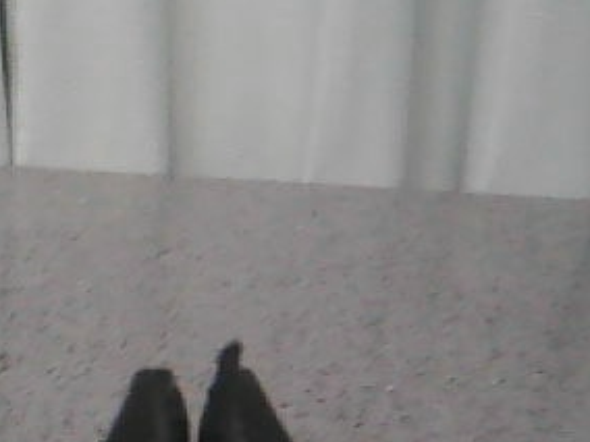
Answer this for the image: pixel (244,119) closer to the camera than pixel (489,306)? Return JSON.

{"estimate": false}

Which is farther away in this picture, pixel (133,345) or pixel (356,270)? Return JSON.

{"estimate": "pixel (356,270)"}

Can you measure pixel (302,376) to pixel (113,411) (centimeters)? Return JSON.

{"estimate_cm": 8.8}

What distance is there between pixel (133,345) and pixel (244,119) (centimeters)? Return JSON.

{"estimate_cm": 25.7}

what depth is pixel (302,376) at
I need it in centimeters. Return JSON.

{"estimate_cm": 46.2}

Camera-to-pixel (113,411) range (centimeters)? Return JSON.

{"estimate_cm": 41.9}

